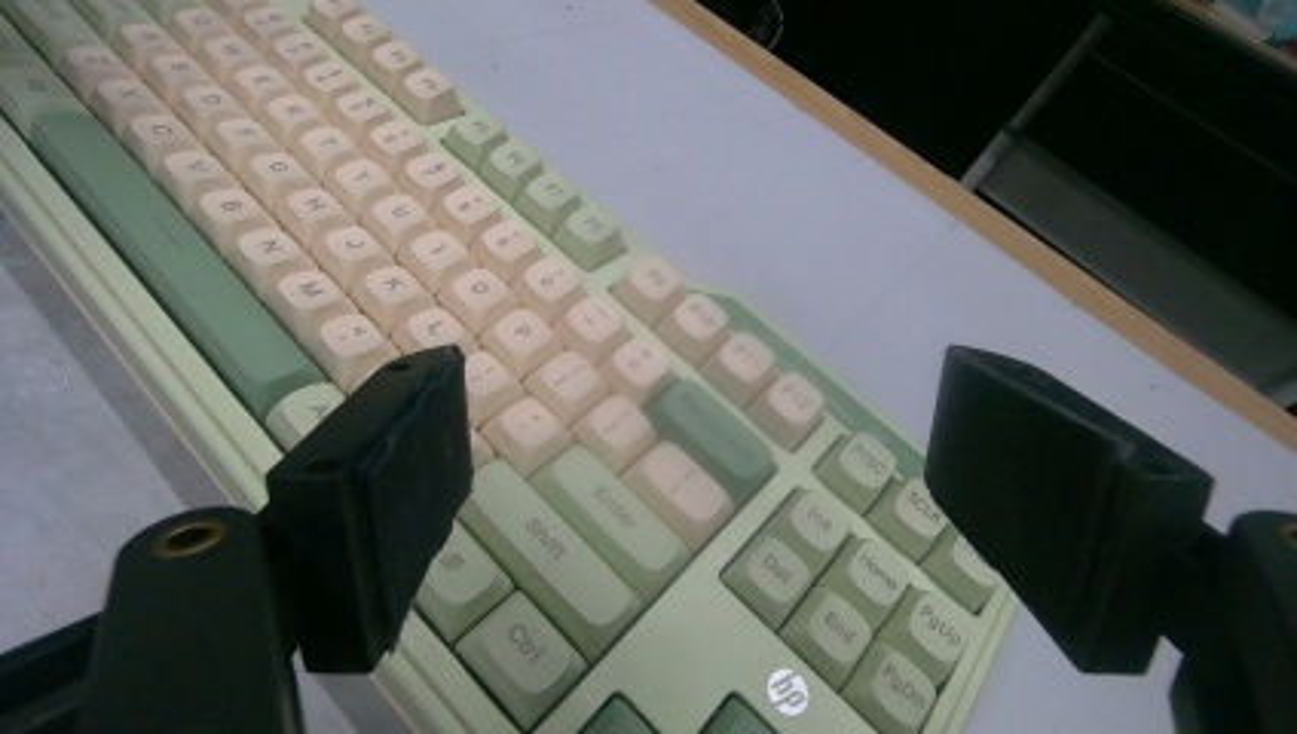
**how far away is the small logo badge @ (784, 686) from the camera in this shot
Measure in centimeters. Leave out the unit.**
15.3

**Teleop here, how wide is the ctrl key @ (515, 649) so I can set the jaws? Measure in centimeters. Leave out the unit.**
2.0

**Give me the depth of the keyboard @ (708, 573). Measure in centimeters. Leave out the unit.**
16.5

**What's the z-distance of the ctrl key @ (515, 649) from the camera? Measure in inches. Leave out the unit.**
5.4

